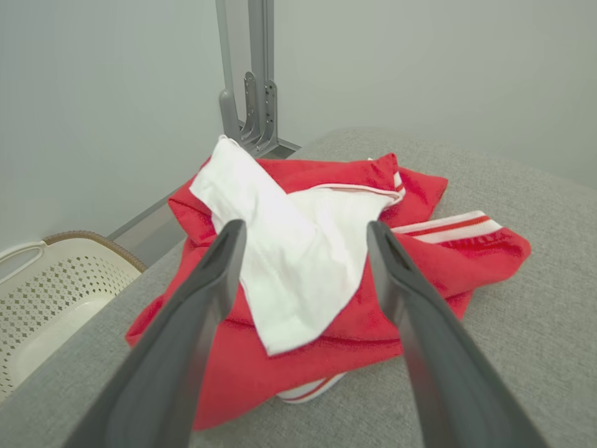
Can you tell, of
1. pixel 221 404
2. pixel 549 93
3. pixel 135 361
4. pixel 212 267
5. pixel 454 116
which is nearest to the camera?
pixel 135 361

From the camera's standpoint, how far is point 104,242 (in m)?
0.474

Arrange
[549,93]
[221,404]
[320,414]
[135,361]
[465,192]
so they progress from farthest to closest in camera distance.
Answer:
[549,93]
[465,192]
[320,414]
[221,404]
[135,361]

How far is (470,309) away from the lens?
184mm

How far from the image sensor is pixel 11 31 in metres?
0.329

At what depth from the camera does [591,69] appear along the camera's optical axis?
43.5 centimetres

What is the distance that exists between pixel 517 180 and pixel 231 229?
30.4cm

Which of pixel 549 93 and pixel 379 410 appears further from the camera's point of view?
pixel 549 93

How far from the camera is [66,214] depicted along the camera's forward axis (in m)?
0.481

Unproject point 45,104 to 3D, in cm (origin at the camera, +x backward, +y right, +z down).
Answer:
(-39.3, -34.7, -16.4)

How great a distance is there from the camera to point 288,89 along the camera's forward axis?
754 millimetres

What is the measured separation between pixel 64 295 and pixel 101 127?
0.298 m

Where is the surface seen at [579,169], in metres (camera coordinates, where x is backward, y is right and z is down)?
(-0.518, 0.493, -0.095)

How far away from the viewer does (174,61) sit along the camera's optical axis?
53.9cm

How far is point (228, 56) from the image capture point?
64.8 cm

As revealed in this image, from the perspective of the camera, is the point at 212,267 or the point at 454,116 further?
the point at 454,116

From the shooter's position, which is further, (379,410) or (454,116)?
(454,116)

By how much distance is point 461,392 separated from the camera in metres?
0.058

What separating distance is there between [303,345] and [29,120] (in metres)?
0.486

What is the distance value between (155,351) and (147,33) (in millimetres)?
575

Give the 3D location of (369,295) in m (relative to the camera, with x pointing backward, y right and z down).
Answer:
(-0.144, 0.033, 0.033)

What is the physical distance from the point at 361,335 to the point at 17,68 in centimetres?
49.9

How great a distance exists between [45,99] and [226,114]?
0.376m
